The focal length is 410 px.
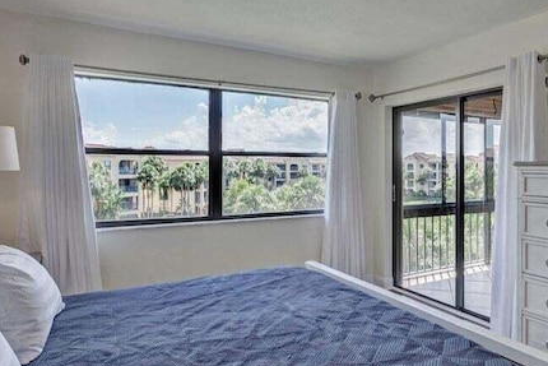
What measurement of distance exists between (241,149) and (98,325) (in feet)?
7.33

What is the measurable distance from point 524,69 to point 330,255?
2.41 meters

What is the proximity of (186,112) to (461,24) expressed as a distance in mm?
2367

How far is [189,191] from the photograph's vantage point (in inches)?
146

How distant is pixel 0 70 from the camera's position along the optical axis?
3098 mm

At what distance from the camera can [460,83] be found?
3.31 meters

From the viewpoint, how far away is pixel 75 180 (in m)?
3.19

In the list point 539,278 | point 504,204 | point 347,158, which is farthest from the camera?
point 347,158

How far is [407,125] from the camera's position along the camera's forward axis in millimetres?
4124

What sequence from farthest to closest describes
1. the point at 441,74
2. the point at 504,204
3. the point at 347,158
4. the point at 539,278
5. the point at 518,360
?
the point at 347,158 > the point at 441,74 > the point at 504,204 > the point at 539,278 > the point at 518,360

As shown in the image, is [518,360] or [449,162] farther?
[449,162]

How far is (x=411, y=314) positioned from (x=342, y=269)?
7.68ft

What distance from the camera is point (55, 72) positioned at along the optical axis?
10.2 feet

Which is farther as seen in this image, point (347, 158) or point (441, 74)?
point (347, 158)

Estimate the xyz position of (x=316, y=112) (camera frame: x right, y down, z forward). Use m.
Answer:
(0.45, -0.73, 4.21)

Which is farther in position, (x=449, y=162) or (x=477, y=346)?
(x=449, y=162)

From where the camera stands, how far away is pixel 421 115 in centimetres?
395

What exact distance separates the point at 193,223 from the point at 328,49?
197 cm

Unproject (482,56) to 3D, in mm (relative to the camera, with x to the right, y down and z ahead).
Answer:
(1678, -1017, 3109)

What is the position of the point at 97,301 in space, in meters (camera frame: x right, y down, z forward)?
(-0.87, 0.59, 2.24)

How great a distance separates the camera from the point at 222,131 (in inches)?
150

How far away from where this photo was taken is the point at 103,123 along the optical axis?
3.43 metres

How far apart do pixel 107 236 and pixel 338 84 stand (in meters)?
2.54
